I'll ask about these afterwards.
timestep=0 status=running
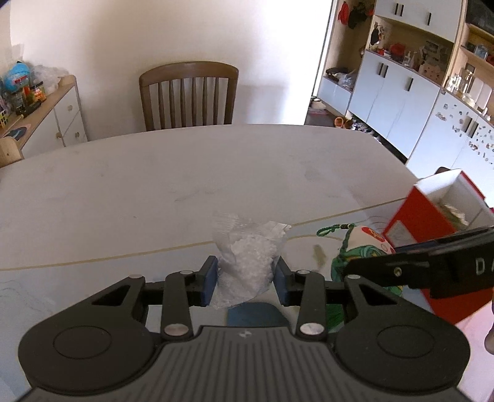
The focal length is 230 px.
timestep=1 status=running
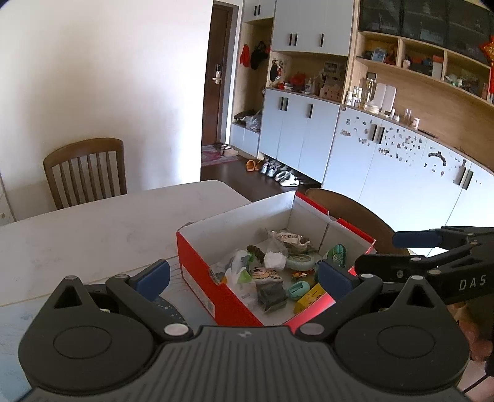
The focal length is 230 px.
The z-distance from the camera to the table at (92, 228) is 46.4 cm.
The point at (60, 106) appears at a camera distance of 79.4 cm.
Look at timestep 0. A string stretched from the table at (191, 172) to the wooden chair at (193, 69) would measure 74.8 cm.
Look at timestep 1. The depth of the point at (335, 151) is 194.2 cm.
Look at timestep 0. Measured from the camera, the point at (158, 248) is 27.3 cm away.
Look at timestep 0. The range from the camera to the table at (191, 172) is 37.8 cm.
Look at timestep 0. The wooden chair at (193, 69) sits 87.5 cm from the camera.
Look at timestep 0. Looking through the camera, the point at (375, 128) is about 207.1 cm away.
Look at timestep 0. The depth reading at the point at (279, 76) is 110.5 cm.
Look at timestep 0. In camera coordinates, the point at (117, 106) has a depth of 92.3 cm.
